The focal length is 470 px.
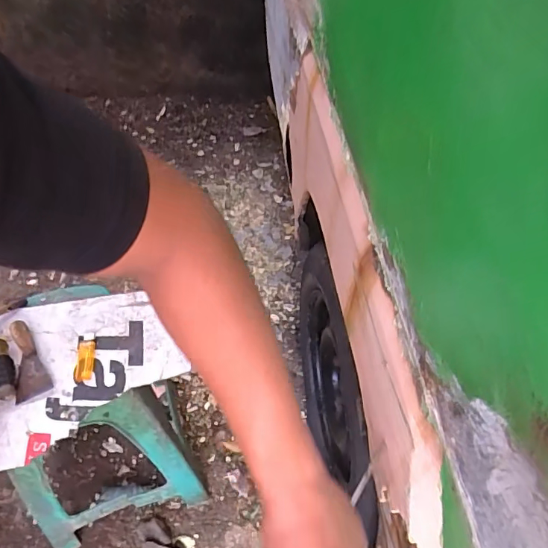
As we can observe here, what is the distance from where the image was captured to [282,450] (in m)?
0.341

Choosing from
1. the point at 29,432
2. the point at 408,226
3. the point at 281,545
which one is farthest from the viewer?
the point at 29,432

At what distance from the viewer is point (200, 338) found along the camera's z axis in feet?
1.047

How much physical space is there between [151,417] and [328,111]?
54.0cm

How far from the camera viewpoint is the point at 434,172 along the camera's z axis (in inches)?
18.93

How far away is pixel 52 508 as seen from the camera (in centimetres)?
79.5

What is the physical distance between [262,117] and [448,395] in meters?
1.755

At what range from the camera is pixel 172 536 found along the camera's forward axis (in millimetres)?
938

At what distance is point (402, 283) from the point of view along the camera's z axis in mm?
394

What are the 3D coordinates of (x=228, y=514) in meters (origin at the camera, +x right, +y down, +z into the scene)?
(-0.098, 0.518, 0.975)

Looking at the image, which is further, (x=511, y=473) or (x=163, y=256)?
(x=163, y=256)

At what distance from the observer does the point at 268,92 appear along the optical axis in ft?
6.128

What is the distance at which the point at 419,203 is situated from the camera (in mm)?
514

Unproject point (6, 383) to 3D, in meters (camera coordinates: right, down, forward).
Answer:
(-0.388, 0.159, 0.651)

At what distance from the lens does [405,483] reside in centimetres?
40.4

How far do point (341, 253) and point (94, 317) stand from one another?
1.433 ft

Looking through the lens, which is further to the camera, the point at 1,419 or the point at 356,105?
the point at 1,419

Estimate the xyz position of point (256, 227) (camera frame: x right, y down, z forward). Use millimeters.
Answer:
(-55, -145, 1480)

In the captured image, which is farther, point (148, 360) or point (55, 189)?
point (148, 360)

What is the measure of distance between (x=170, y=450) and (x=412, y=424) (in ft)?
1.838

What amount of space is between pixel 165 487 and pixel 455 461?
0.733 metres

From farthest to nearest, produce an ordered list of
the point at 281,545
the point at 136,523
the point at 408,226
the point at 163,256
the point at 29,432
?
the point at 136,523, the point at 29,432, the point at 408,226, the point at 281,545, the point at 163,256

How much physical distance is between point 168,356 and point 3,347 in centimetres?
25.8
